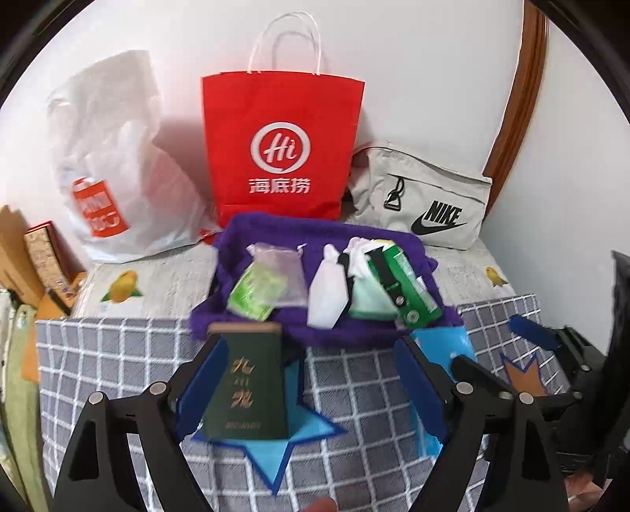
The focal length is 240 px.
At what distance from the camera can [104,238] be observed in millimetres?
268

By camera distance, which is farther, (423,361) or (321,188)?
(321,188)

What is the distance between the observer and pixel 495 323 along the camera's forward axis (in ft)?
1.120

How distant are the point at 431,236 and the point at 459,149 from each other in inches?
11.69

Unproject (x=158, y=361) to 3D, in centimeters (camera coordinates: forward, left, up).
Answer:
(24.3, 18.9, -10.9)

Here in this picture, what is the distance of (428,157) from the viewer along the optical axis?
0.382m

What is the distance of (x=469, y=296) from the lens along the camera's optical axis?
1.290ft

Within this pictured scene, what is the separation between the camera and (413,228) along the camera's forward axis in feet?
1.397

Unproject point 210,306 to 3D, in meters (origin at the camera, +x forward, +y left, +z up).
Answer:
(0.272, 0.121, -0.039)

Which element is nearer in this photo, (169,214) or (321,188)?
(169,214)

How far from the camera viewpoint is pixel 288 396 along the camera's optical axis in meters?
0.254

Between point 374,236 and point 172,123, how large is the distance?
1.450ft

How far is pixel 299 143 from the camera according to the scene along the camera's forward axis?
1.045 feet

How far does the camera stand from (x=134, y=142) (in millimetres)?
203

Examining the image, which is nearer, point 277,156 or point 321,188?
point 277,156

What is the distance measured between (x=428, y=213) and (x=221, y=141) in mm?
376

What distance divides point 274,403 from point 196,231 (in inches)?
12.24
